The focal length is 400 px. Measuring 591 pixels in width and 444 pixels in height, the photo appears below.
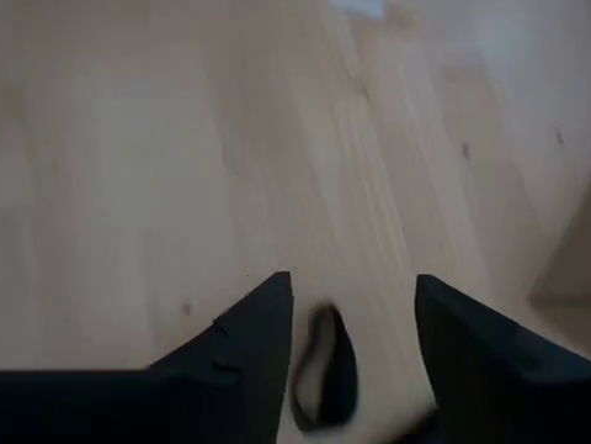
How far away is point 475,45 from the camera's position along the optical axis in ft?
0.830

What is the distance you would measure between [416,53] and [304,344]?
18.3cm

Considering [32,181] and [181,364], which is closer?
[181,364]

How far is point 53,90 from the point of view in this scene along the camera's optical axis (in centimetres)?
19.5

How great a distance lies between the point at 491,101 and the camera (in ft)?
0.802

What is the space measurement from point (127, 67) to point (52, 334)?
13.1 cm

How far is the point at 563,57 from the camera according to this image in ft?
0.871

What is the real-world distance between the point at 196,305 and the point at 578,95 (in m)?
0.276

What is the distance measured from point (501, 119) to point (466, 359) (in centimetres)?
21.5

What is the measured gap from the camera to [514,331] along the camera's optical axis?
7.0cm

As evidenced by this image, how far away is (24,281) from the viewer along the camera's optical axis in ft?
0.570

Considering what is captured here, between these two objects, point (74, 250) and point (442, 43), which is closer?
point (74, 250)

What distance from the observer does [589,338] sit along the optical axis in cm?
20.4

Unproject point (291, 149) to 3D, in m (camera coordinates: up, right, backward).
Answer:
(0.038, -0.002, -0.211)

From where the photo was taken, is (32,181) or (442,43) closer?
(32,181)

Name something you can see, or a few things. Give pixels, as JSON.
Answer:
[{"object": "black rubber band", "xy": [323, 363]}]

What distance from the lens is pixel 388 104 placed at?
0.229 m

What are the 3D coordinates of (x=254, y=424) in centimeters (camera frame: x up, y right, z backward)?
(-3.5, -0.7, -6.8)
